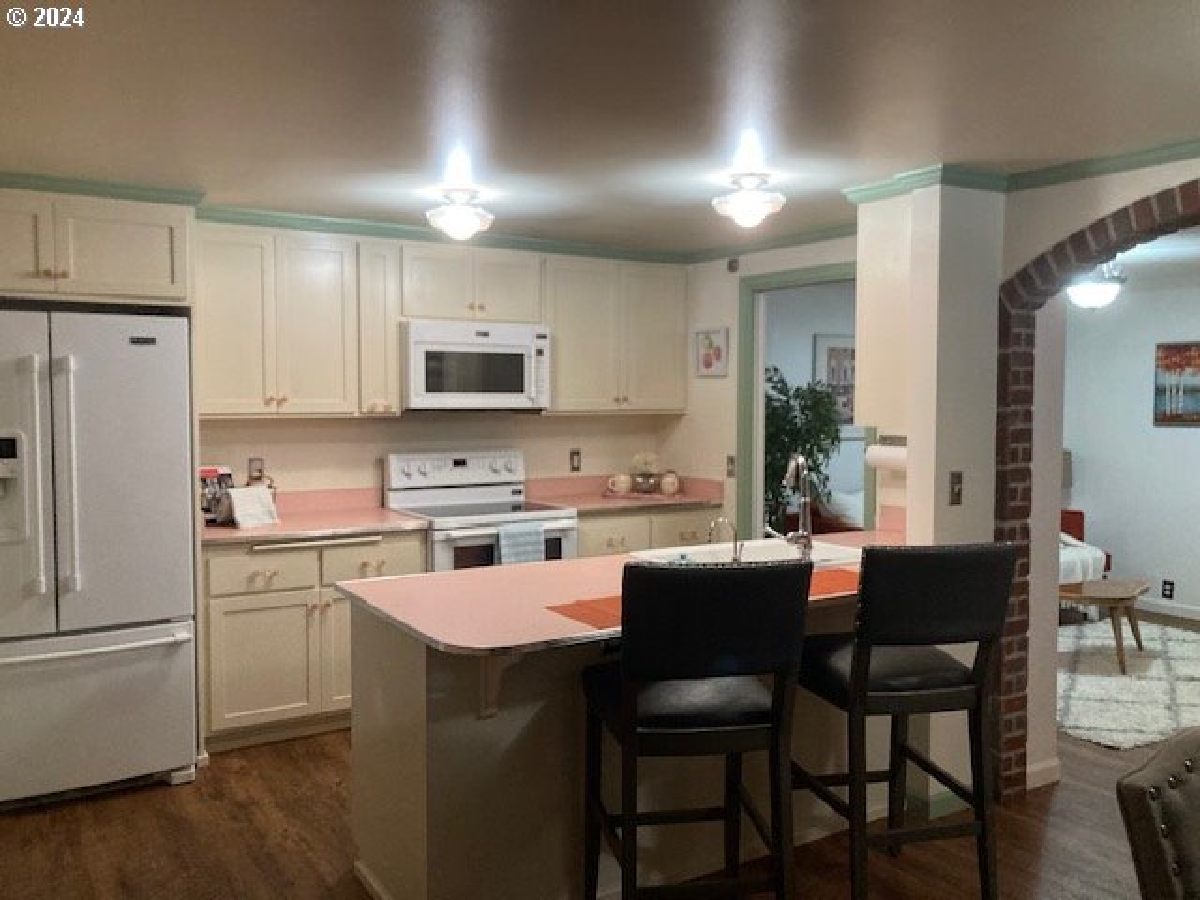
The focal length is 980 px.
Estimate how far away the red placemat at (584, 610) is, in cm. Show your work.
Edge pixels: (547, 609), (621, 601)
True size ≈ 19.5 cm
Size in the image = √((621 - 547)² + (609 - 601)²) = 74 px
Depth = focal length · true size / size in the image = 980 · 19.5 / 74 = 258.2 cm
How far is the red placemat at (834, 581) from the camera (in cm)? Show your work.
Edge pixels: (810, 583), (858, 581)
True size ≈ 14.8 cm
Size in the image = √((858 - 810)² + (583 - 581)²) = 48 px
Depth = focal length · true size / size in the image = 980 · 14.8 / 48 = 302.2 cm
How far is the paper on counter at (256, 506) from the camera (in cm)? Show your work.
Edge pixels: (231, 514), (276, 507)
True size ≈ 19.3 cm
Size in the image = √((276 - 231)² + (514 - 507)²) = 46 px
Depth = focal length · true size / size in the image = 980 · 19.3 / 46 = 411.2 cm
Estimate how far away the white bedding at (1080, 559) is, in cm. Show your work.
Edge pixels: (1061, 533), (1061, 585)
True size ≈ 31.2 cm
Size in the image = 585 - 533 = 52 px
Depth = focal length · true size / size in the image = 980 · 31.2 / 52 = 588.0 cm
